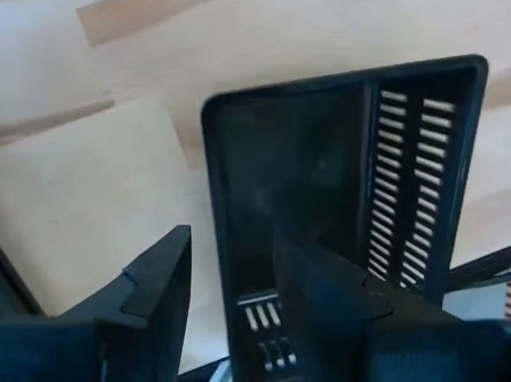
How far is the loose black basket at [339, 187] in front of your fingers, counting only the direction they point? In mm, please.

approximately 105mm

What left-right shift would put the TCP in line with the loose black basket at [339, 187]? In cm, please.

right 6.8cm

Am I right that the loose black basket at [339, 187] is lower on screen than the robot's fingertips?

no

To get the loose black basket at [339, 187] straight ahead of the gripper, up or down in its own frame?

down

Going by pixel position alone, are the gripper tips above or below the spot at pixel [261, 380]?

above

